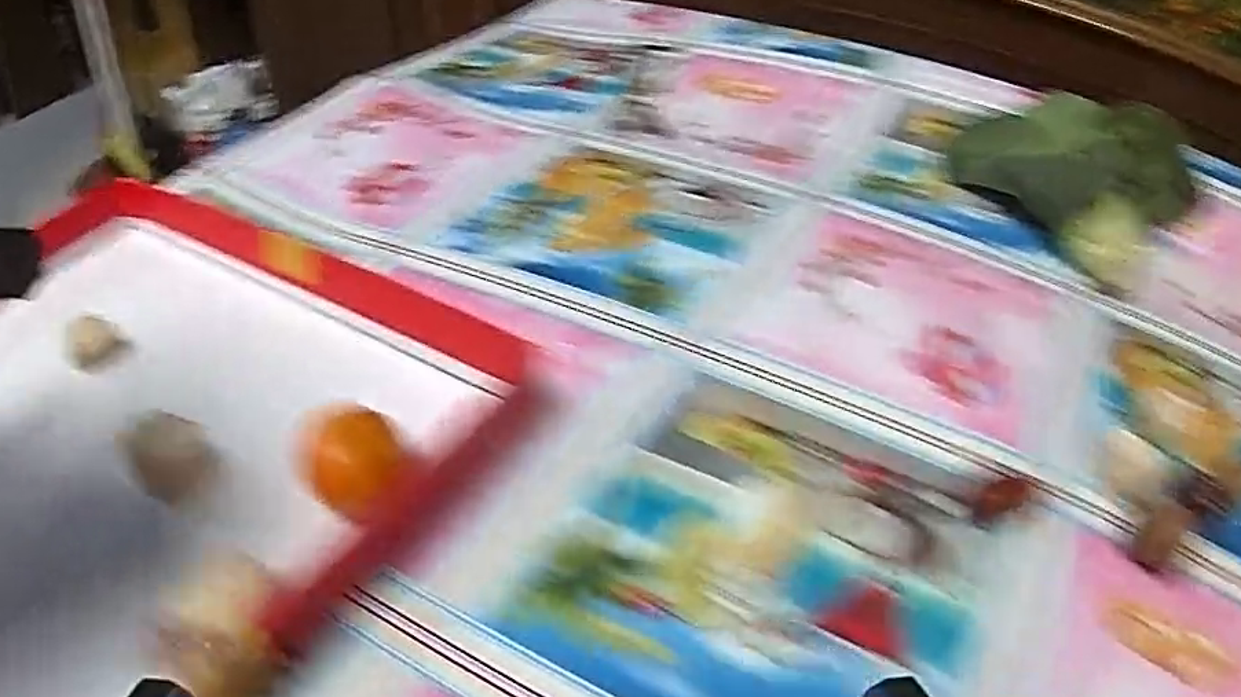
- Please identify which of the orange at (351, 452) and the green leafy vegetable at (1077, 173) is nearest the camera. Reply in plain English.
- Between the orange at (351, 452) and the green leafy vegetable at (1077, 173), the one more in the foreground is the orange.
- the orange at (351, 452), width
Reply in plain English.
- The breadth of the orange at (351, 452) is about 3.0 centimetres.
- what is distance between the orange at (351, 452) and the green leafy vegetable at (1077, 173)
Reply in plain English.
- Between the orange at (351, 452) and the green leafy vegetable at (1077, 173), the distance is 33.1 centimetres.
